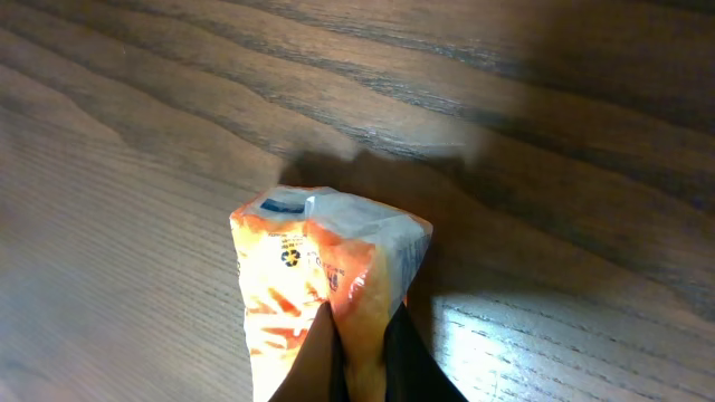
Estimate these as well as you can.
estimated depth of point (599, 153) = 3 inches
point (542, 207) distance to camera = 3 inches
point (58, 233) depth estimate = 7 inches
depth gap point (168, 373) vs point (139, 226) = 1 inch
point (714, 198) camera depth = 3 inches
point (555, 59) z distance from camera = 3 inches
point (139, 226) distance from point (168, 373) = 3 inches
